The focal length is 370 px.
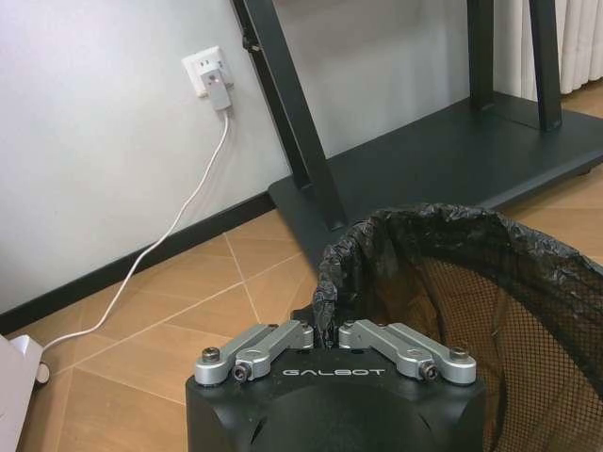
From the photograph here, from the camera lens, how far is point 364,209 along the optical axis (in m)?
0.779

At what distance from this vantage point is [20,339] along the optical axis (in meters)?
0.737

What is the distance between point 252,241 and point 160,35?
505 mm

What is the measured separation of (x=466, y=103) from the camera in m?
1.024

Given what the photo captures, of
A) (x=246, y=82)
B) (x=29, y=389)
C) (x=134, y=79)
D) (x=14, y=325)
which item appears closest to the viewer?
(x=29, y=389)

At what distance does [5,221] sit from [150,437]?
0.597 m

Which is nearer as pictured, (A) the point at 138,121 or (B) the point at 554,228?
(B) the point at 554,228

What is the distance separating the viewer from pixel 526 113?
0.892 m

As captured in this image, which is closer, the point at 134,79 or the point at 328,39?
the point at 134,79

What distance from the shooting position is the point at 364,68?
3.134 ft

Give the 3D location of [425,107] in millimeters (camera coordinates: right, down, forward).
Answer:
(353, -361, 1075)

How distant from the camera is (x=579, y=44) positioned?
0.959m

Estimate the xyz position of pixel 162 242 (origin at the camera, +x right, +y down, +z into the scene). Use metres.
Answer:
(-0.375, 0.028, 0.983)

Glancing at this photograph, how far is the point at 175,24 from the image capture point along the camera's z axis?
0.762 meters

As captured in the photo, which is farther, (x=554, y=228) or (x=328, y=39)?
(x=328, y=39)

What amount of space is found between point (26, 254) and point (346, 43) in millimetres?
926

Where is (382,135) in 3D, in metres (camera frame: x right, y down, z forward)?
(0.217, -0.268, 1.027)

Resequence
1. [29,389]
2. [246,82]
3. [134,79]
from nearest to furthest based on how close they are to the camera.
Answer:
[29,389]
[134,79]
[246,82]

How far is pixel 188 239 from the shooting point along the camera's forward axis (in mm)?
1004

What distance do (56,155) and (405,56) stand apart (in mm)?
882

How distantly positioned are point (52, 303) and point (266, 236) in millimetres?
578

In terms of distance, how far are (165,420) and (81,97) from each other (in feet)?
2.157

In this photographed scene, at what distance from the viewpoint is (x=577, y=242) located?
2.173 ft
